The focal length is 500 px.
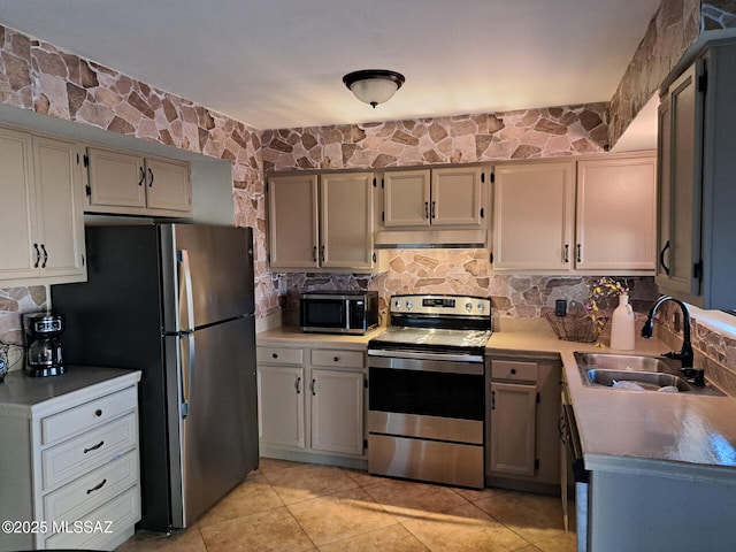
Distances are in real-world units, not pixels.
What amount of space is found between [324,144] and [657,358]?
8.40 feet

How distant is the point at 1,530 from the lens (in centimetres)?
213

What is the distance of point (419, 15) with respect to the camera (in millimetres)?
1913

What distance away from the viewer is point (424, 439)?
320 centimetres

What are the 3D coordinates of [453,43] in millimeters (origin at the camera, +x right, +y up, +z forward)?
(372, 1010, 2180)

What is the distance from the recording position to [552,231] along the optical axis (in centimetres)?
323

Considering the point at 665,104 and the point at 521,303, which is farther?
the point at 521,303

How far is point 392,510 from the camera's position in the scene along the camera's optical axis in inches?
115

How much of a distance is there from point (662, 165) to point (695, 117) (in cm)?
42

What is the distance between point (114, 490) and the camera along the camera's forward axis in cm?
248

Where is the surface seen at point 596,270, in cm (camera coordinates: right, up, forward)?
(145, 3, 318)

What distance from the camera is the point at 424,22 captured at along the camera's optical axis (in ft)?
6.48

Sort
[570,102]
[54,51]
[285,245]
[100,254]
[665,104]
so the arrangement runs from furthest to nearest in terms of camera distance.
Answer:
[285,245], [570,102], [100,254], [54,51], [665,104]

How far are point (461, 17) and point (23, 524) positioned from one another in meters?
2.72

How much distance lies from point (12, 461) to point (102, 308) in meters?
0.82

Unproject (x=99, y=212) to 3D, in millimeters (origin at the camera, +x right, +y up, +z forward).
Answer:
(-1465, 348, 2742)

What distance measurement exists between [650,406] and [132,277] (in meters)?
2.46

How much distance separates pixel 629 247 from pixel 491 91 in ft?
4.23

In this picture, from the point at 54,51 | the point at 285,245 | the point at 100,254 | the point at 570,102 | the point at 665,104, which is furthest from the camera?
the point at 285,245

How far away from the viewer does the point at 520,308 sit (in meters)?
3.59

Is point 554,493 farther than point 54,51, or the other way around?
point 554,493

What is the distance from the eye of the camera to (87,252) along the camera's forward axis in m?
2.66

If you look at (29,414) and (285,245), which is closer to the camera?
(29,414)
